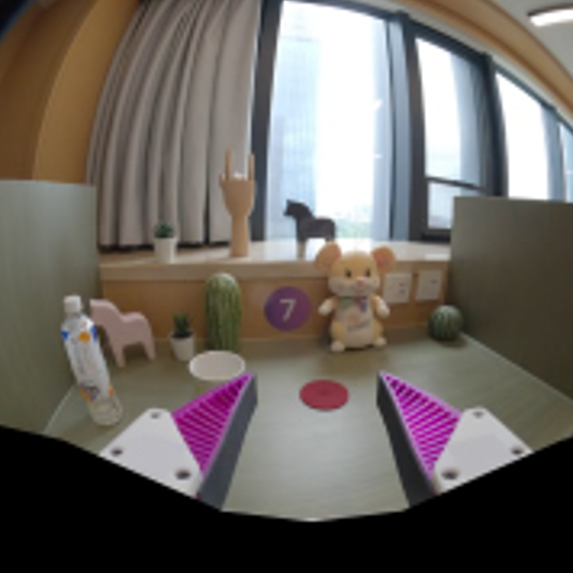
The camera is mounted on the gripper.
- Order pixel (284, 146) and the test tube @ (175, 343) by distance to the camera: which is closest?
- not found
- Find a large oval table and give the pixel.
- not in frame
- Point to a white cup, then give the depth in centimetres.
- (217, 368), 48.0cm
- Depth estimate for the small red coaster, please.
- roughly 48.4cm
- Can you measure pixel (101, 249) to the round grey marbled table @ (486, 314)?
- no round grey marbled table in view
